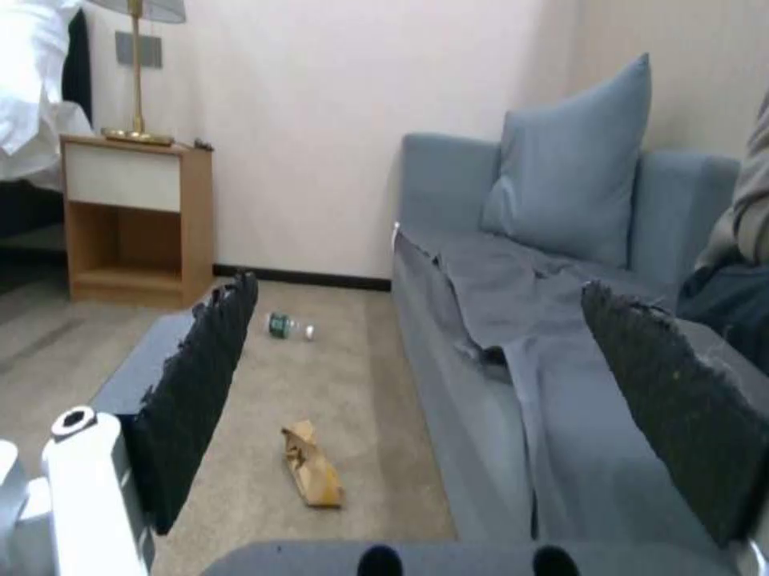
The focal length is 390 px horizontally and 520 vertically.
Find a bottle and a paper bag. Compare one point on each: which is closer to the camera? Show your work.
Bottle: at (281, 326), depth ≈ 133.7 cm
Paper bag: at (316, 478), depth ≈ 76.1 cm
Compare the depths: 76.1 < 133.7
Closer: paper bag
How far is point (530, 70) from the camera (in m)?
1.80
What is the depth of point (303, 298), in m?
1.73
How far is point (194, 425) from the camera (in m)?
0.07
